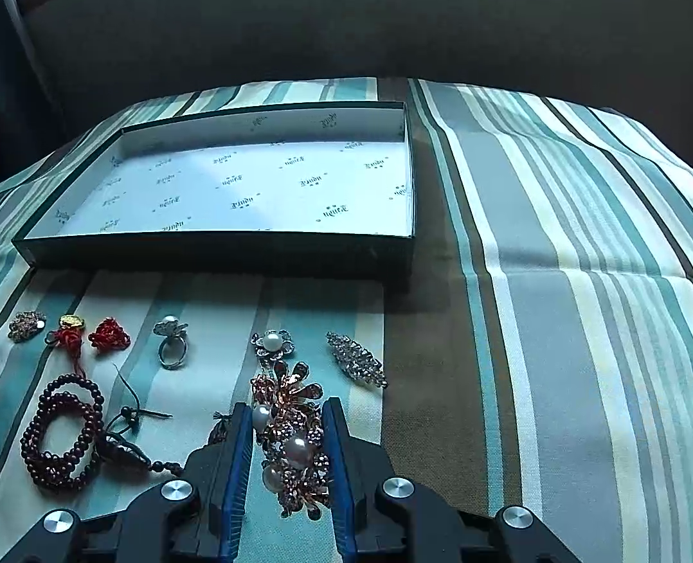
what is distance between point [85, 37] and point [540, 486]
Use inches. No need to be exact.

Around 44 inches.

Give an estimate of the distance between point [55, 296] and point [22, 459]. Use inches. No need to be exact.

Around 6 inches.

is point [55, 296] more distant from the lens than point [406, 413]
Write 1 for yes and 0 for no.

1

